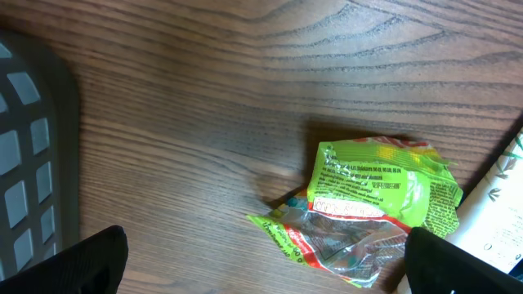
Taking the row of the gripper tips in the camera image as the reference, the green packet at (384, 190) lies above it.
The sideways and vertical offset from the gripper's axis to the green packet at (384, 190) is 7.5 centimetres to the right and 2.2 centimetres down.
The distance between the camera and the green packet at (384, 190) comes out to 16.0 centimetres.
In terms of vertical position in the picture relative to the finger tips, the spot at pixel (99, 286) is further down.
